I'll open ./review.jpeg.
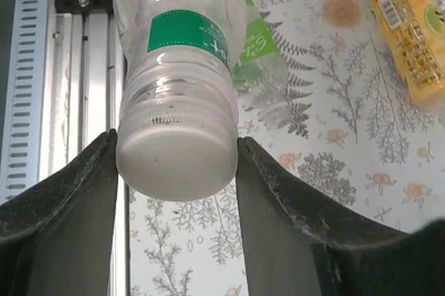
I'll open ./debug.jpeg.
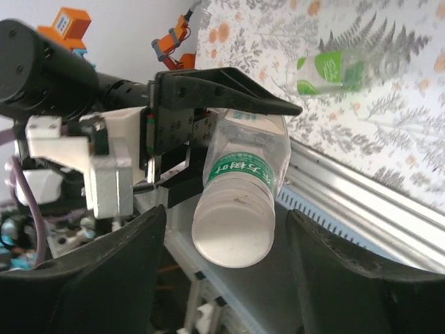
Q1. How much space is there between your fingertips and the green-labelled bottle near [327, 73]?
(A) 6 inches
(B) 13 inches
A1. B

